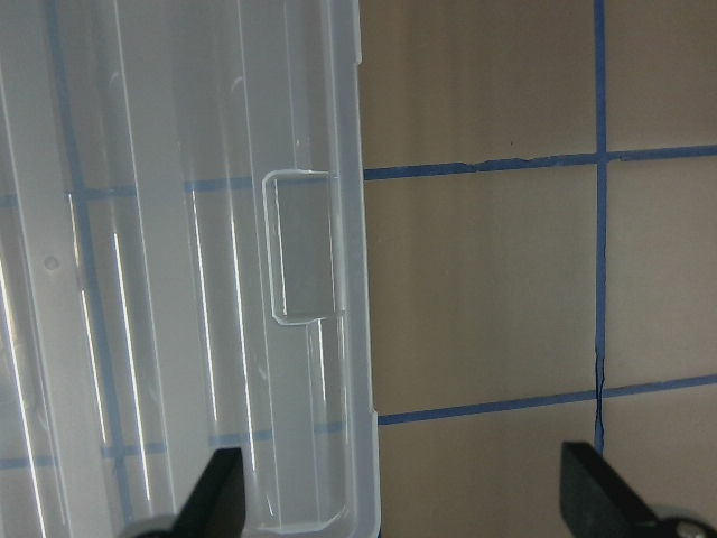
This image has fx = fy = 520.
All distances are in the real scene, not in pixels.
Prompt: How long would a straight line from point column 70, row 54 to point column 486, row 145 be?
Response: about 14.4 inches

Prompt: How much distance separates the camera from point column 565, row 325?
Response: about 20.5 inches

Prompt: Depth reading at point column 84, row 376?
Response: about 18.7 inches

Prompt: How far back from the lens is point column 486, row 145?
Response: about 19.0 inches

